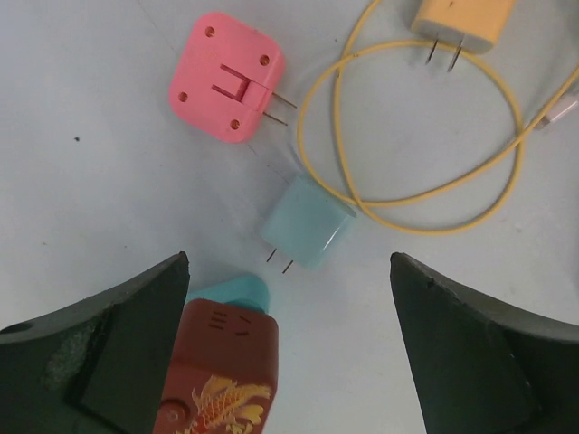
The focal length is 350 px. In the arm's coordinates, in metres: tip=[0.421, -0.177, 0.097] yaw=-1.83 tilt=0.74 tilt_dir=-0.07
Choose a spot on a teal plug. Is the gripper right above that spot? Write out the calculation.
Teal plug: at (308, 221)
Spot straight below the gripper: (307, 234)
Error right in the image ≈ 0.001 m
Error up in the image ≈ 0.008 m
Image right, in the arm's axes = (cos(yaw), sin(yaw)) = (cos(-1.83), sin(-1.83)) = (-0.256, -0.967)
Image up, in the arm's axes = (-sin(yaw), cos(yaw)) = (0.967, -0.256)
Move = error right · image right + error up · image up = 0.001 · (-0.256, -0.967) + 0.008 · (0.967, -0.256) = (0.007, -0.003) m
Target = tip + move = (0.421, -0.177) + (0.007, -0.003) = (0.428, -0.180) m
Length of the move = √(0.007² + (-0.003)²) = 0.008 m
Lined up (within 0.02 m)? 0.008 < 0.02, so yes
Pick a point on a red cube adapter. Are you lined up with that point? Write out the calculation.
Red cube adapter: at (230, 68)
Spot straight below the gripper: (307, 234)
Error right in the image ≈ -0.045 m
Error up in the image ≈ 0.097 m
Image right, in the arm's axes = (cos(yaw), sin(yaw)) = (cos(-1.83), sin(-1.83)) = (-0.256, -0.967)
Image up, in the arm's axes = (-sin(yaw), cos(yaw)) = (0.967, -0.256)
Move = error right · image right + error up · image up = -0.045 · (-0.256, -0.967) + 0.097 · (0.967, -0.256) = (0.105, 0.019) m
Target = tip + move = (0.421, -0.177) + (0.105, 0.019) = (0.526, -0.158) m
Length of the move = √(0.105² + 0.019²) = 0.107 m
Lined up (within 0.02 m)? 0.107 ≥ 0.02, so no
